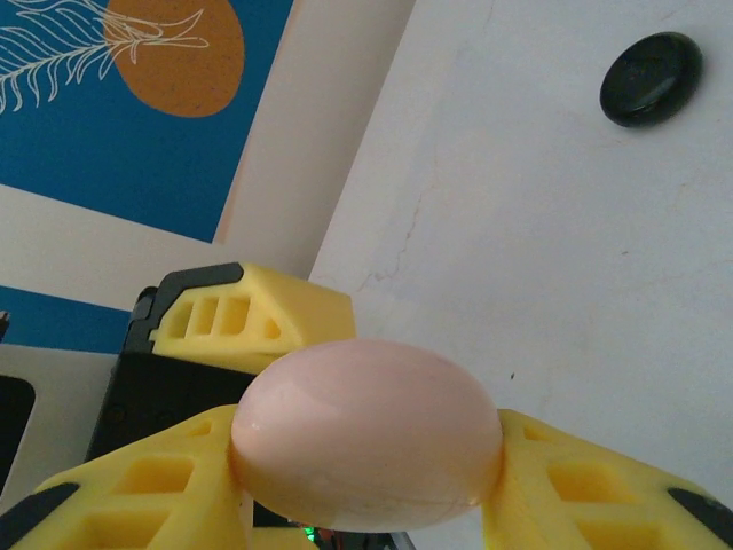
Query: In this picture, how far from the camera is the pink case at <367, 434>?
Result: roughly 7.0cm
Query: What is the depth value of pixel <343, 346>?
Result: roughly 8.0cm
Query: Of pixel <359, 403> and pixel <558, 419>, which has the smaller depth?
Result: pixel <359, 403>
